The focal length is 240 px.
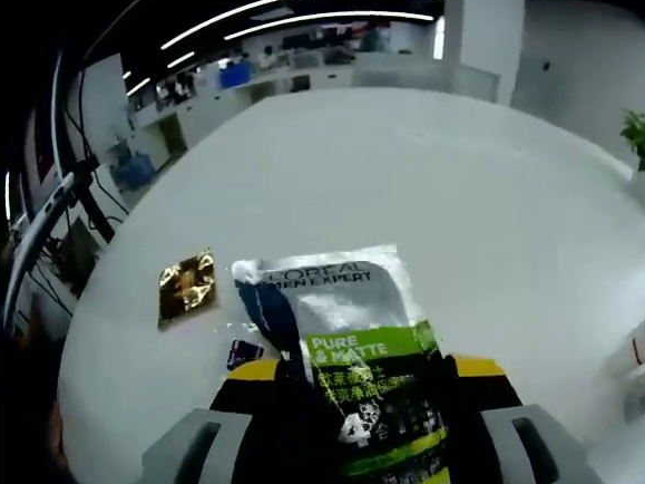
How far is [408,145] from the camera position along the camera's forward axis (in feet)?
0.994

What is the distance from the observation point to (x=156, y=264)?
0.201m

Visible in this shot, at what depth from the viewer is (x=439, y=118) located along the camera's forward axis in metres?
0.407

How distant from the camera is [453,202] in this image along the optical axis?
0.203 meters

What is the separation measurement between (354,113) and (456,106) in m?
0.328

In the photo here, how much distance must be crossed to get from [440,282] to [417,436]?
105 mm

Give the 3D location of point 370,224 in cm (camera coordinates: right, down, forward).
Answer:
(4.0, -1.5, 19.4)

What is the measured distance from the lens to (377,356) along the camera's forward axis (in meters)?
0.098

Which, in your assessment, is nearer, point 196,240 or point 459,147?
point 196,240

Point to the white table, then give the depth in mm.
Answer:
(447, 185), 224 mm

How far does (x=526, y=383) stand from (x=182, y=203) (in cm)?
39.1

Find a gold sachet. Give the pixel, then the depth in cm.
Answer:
(188,284), 17.5 cm

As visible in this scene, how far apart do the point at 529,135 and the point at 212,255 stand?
2.298 ft

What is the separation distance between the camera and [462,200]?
0.673 feet

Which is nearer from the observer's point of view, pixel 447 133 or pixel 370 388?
pixel 370 388

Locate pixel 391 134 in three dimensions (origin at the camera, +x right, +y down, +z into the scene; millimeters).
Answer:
(104, -173, 337)

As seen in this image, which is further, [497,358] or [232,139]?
[232,139]

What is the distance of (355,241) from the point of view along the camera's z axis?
182 millimetres

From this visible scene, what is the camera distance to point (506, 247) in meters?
0.156
